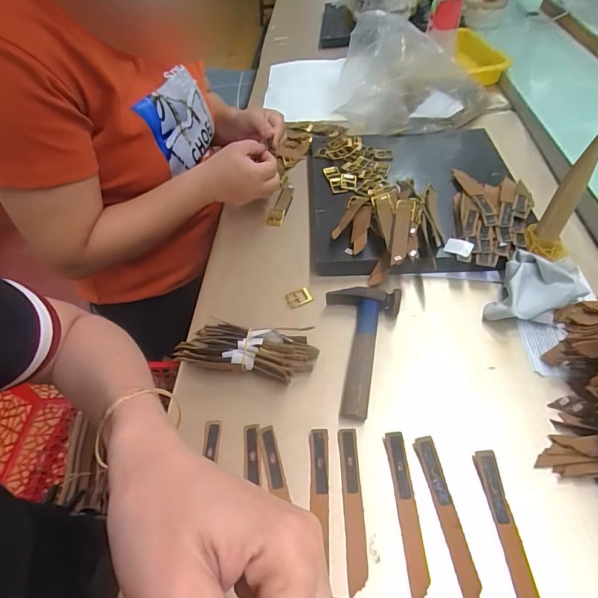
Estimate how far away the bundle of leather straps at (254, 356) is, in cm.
42.6
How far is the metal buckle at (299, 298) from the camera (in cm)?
48.8
